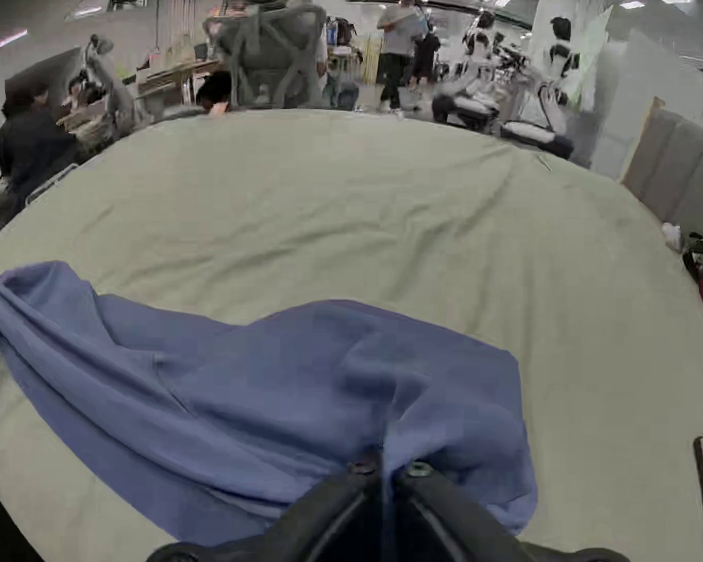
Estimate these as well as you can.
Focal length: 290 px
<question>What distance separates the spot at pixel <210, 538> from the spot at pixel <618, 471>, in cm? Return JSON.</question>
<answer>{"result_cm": 26.4}</answer>
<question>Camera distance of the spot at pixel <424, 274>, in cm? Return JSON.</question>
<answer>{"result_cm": 26.8}</answer>
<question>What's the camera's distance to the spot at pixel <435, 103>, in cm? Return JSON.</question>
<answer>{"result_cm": 306.4}</answer>
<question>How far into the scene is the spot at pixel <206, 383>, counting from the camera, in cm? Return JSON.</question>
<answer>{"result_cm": 14.6}</answer>
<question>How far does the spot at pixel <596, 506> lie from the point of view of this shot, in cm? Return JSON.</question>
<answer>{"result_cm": 10.4}</answer>
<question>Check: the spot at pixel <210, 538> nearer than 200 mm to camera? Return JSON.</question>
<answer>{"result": true}</answer>
